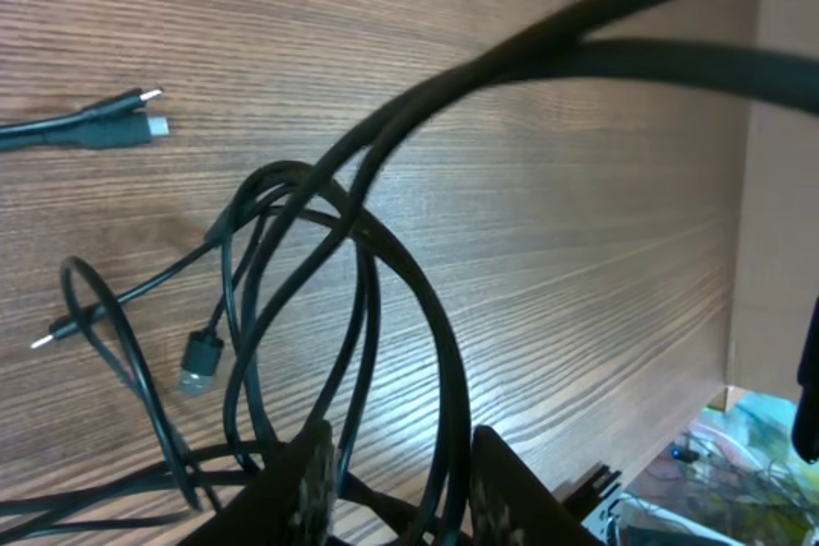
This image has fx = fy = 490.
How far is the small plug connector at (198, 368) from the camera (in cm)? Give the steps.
Real span ~ 3.1 cm
Endpoints: (192, 395), (208, 329)
Apparent span = sqrt((208 - 192)**2 + (395 - 329)**2) = 68 px
Depth = focal length * real span / apparent span = 490 * 3.1 / 68 = 22.3 cm
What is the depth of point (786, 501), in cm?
197.9
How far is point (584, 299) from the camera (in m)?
0.446
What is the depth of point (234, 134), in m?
0.222
